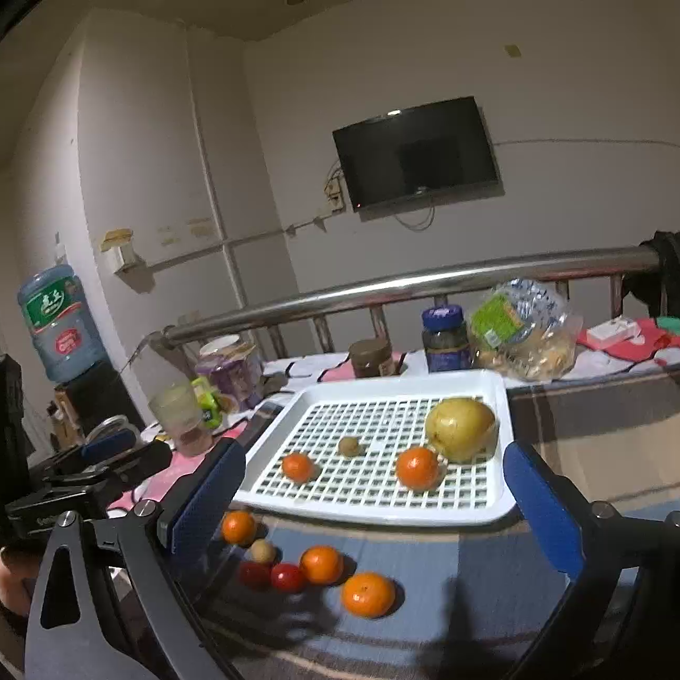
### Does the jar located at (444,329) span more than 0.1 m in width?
no

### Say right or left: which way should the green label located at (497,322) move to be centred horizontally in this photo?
left

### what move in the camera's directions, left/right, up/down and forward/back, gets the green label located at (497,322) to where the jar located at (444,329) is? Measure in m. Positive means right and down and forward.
(-0.083, +0.011, -0.003)

